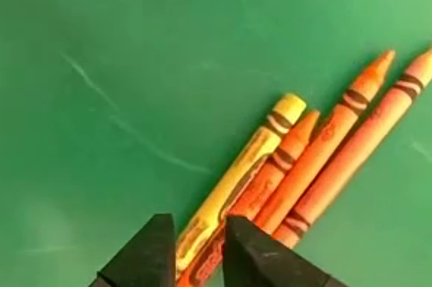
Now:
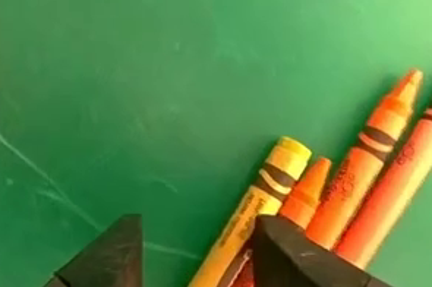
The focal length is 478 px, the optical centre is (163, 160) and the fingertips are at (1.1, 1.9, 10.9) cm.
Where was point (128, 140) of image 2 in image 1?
[175, 87]
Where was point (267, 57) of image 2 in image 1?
[279, 32]
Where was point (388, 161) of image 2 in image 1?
[363, 117]
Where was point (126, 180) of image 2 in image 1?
[172, 114]
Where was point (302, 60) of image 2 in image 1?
[306, 36]
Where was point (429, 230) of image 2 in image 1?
[391, 171]
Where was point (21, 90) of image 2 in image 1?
[103, 46]
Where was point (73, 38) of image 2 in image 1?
[141, 11]
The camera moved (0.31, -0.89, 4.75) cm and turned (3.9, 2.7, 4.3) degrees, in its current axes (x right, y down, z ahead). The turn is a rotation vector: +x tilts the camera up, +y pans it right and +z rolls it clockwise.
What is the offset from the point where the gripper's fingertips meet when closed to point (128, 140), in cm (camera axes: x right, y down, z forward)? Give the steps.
Same point in image 1: (175, 87)
Lens distortion: small
With the camera's turn undone = (175, 87) rotated by (-3.9, -2.7, -4.3) degrees = (148, 120)
Parallax in x = 148 - 128 = 20 px
Pixels from centre = 148 - 163 = -15 px
Depth = (focal length * move right - pixels from centre * move ahead) / parallax = (478 * 0.31 - (-15) * 4.75) / 20 = (148.18 - (-71.25)) / 20 = 219.43 / 20 = 11.0 cm
Right of the camera = (x - centre x) * depth / focal length = (128 - 163) * 11.0 / 478 = -0.8 cm
Down from the camera = (y - centre y) * depth / focal length = (140 - 160) * 11.0 / 478 = -0.5 cm
Offset = (right, down, depth) - fingertips = (-0.8, -0.5, 11.0) - (1.1, 1.9, 10.9) = (-1.9, -2.4, 0.1) cm
Between the fingers? no
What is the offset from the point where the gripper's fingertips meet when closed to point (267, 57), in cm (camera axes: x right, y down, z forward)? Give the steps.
Same point in image 1: (279, 32)
Lens distortion: small
With the camera's turn undone = (279, 32) rotated by (-3.9, -2.7, -4.3) degrees = (245, 60)
Parallax in x = 245 - 267 = -22 px
Pixels from centre = 245 - 163 = 82 px
Depth = (focal length * move right - pixels from centre * move ahead) / parallax = (478 * 0.31 - 82 * 4.75) / (-22) = (148.18 - 389.5) / (-22) = -241.32 / (-22) = 11.0 cm
Right of the camera = (x - centre x) * depth / focal length = (267 - 163) * 11.0 / 478 = 2.4 cm
Down from the camera = (y - centre y) * depth / focal length = (57 - 160) * 11.0 / 478 = -2.4 cm
Offset = (right, down, depth) - fingertips = (2.4, -2.4, 11.0) - (1.1, 1.9, 10.9) = (1.3, -4.3, 0.1) cm
Between the fingers? no
